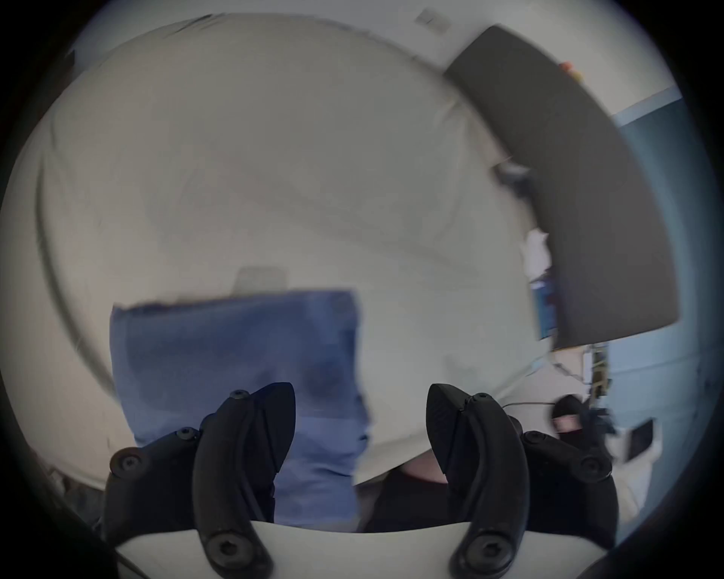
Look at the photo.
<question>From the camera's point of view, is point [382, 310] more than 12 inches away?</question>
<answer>No.</answer>
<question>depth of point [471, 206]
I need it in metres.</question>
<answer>Approximately 0.355 metres.</answer>
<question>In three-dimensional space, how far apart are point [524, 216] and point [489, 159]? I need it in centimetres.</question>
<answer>Approximately 20.1 centimetres.</answer>
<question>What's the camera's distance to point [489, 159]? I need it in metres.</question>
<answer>Approximately 0.482 metres.</answer>
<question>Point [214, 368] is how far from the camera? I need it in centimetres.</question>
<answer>Approximately 15.2 centimetres.</answer>
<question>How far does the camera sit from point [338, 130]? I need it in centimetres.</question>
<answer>Approximately 25.2 centimetres.</answer>
